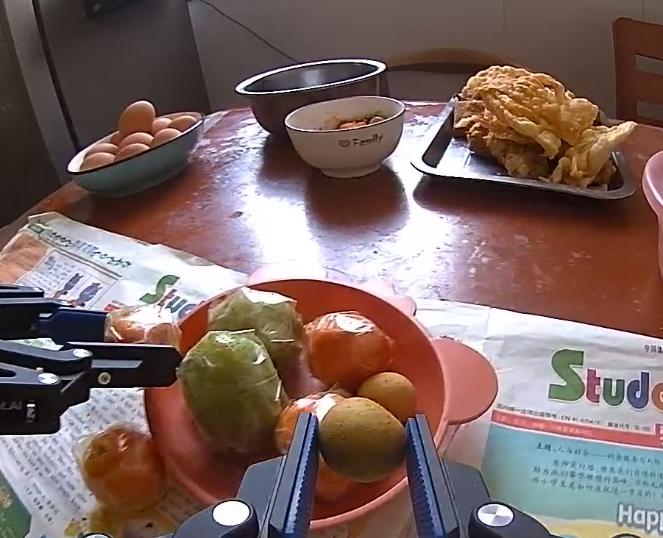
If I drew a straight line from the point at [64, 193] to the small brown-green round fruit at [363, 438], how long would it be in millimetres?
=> 637 mm
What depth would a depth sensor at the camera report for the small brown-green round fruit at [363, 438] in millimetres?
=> 107 mm
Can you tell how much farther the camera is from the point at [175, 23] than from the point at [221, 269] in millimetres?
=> 763 mm
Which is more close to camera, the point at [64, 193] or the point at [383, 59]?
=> The point at [64, 193]
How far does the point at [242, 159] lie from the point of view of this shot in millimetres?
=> 521 mm
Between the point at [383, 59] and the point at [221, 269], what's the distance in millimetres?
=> 1043 mm
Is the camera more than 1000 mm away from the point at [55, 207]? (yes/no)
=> No
